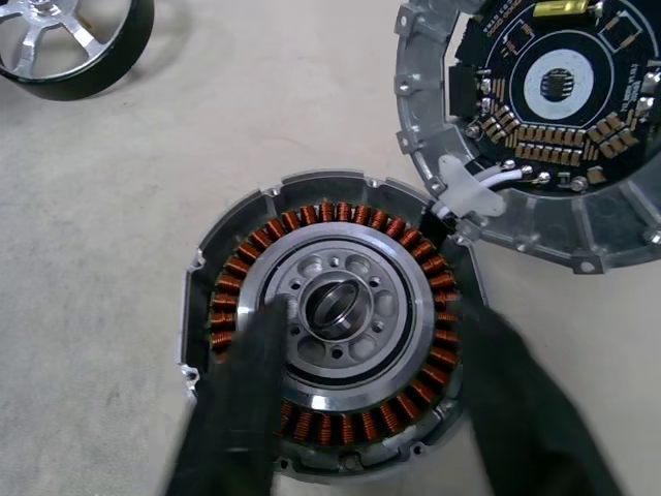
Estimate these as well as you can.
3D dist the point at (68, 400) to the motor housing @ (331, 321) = 8.6cm
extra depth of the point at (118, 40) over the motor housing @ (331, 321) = 6.0cm
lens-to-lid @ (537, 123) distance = 9.5cm
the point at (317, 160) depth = 16.8cm
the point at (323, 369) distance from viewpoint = 10.4cm
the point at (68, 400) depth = 12.4cm
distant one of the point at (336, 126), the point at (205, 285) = the point at (336, 126)
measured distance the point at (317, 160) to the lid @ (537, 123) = 9.1cm
